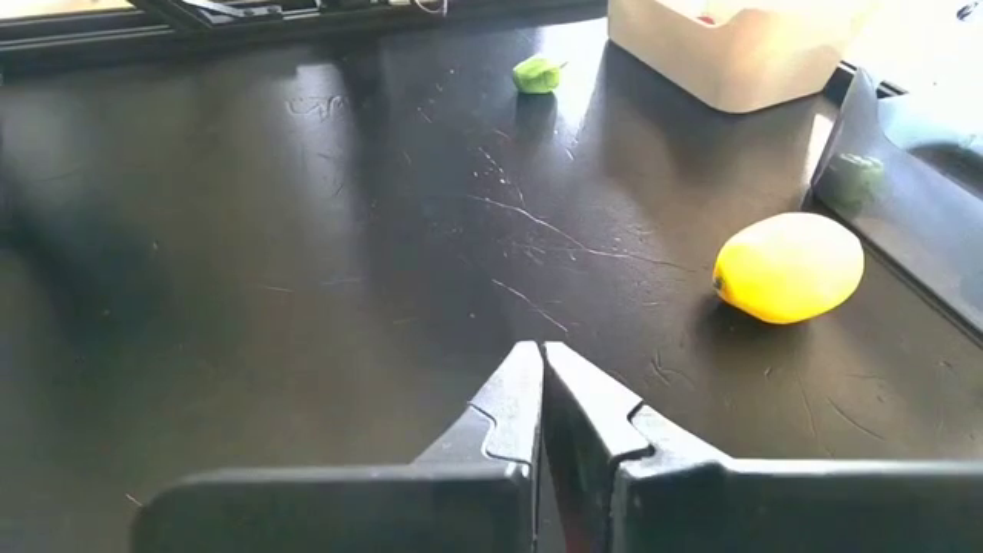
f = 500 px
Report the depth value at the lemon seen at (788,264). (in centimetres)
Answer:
22.9 centimetres
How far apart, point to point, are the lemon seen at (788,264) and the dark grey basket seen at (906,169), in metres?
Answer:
0.104 metres
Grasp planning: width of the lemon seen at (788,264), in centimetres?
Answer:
7.0 centimetres
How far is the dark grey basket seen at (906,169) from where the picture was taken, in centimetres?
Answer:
26.3 centimetres
